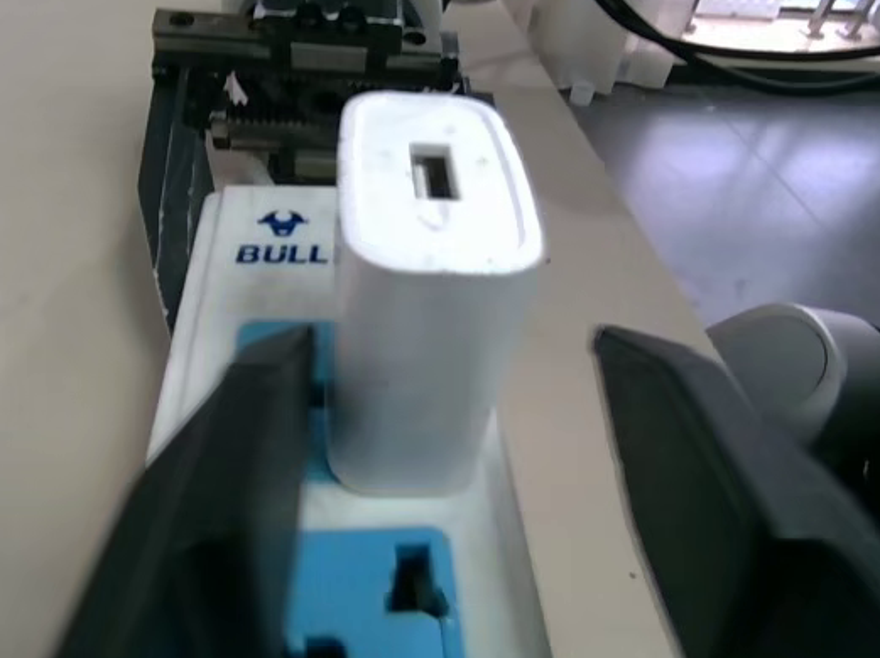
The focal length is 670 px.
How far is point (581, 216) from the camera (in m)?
0.23
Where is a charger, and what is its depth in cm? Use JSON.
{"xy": [431, 314], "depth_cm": 8.2}
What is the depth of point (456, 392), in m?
0.09
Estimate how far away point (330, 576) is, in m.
0.09
